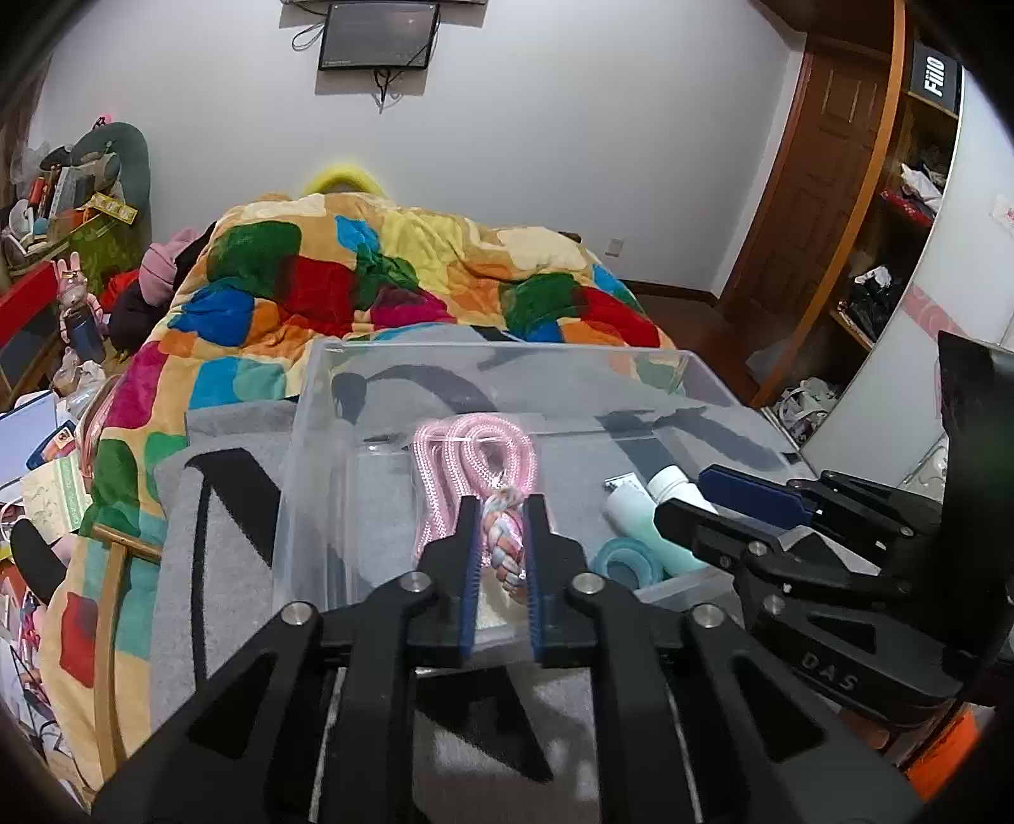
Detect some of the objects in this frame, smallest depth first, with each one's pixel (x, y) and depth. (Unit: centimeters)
1. teal tape roll: [625, 561]; 18.9 cm
2. clear plastic bin: [347, 525]; 19.0 cm
3. pink rope: [487, 457]; 22.6 cm
4. colorful patchwork blanket: [275, 274]; 48.4 cm

